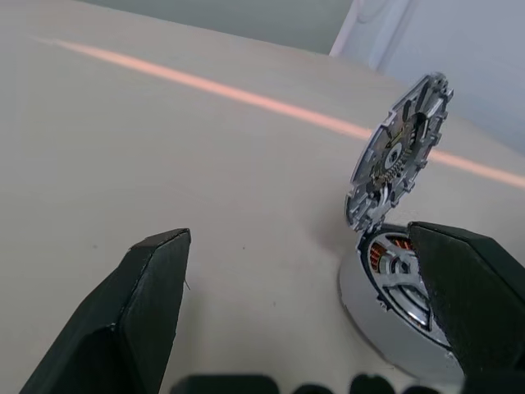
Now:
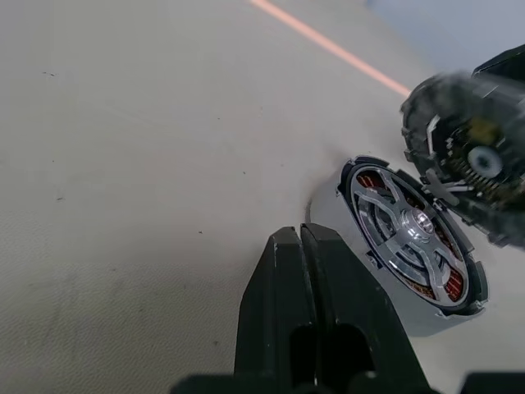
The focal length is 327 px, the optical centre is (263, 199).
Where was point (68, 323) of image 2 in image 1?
out of view
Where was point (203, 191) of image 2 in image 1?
[246, 301]
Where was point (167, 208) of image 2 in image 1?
[215, 324]
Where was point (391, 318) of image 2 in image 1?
on the gripper
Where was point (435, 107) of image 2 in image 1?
moved
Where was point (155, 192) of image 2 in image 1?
[203, 310]
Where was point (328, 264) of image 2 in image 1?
on the gripper
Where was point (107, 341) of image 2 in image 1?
out of view
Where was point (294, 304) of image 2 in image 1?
on the gripper
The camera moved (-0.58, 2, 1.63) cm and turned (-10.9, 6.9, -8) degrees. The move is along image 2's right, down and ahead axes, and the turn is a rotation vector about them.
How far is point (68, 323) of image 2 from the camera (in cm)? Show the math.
Match in image 1: out of view, so can't triangulate
Estimated depth ~ 9.4 cm
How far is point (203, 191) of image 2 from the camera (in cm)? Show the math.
Match in image 1: (246, 301)
Lens distortion: small
With the camera's turn undone = (246, 301) rotated by (10.9, -6.9, 8) degrees = (198, 231)
Shift in y = 231 - 191 = 40 px
Pixels from centre = 231 - 199 = 32 px
Depth = (focal length * move down - pixels from centre * move ahead) / shift = (327 * 2 - 32 * 1.63) / 40 = (654 - 52.16) / 40 = 601.84 / 40 = 15.0 cm
